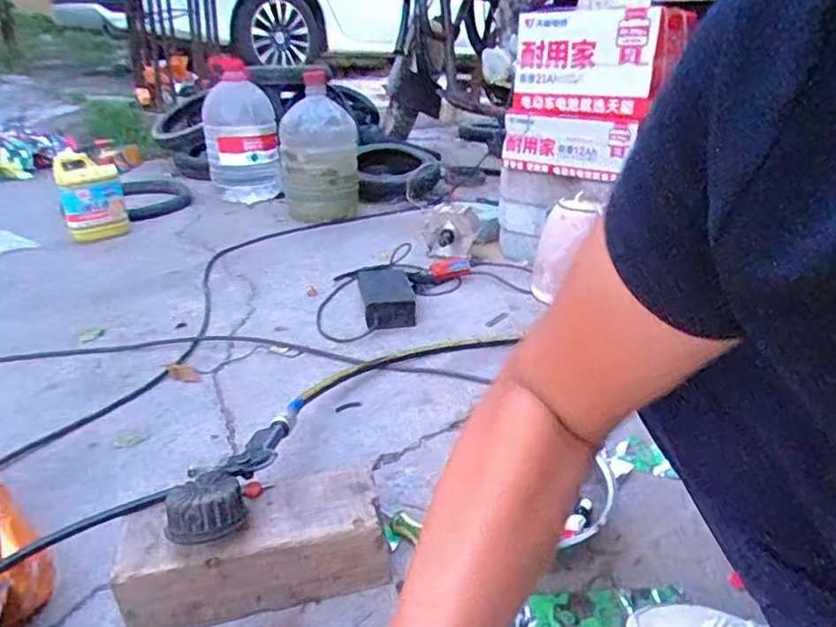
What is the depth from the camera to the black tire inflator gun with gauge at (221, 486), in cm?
63.0
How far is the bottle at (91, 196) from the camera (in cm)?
147.8
